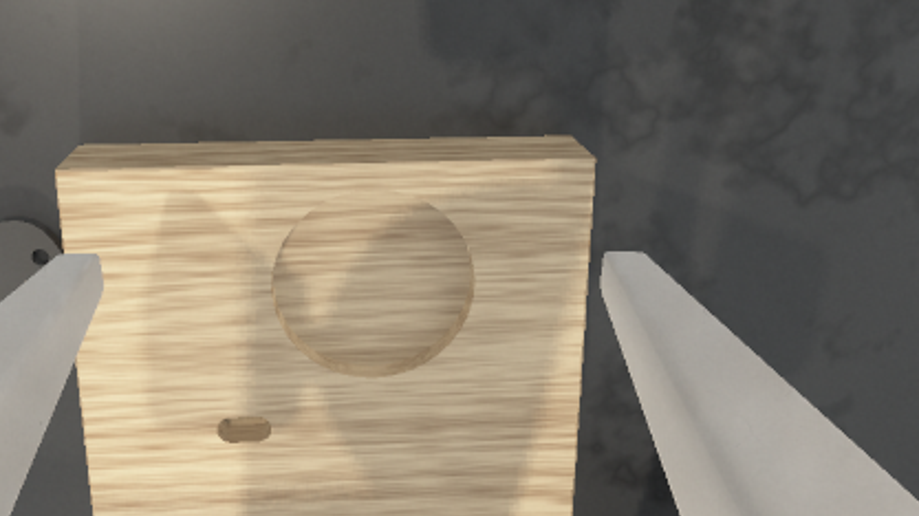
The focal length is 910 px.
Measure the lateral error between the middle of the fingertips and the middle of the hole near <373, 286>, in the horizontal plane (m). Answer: 0.024
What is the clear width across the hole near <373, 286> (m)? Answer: 0.044
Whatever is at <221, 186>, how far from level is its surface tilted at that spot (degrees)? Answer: 0
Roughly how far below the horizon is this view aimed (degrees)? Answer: 67
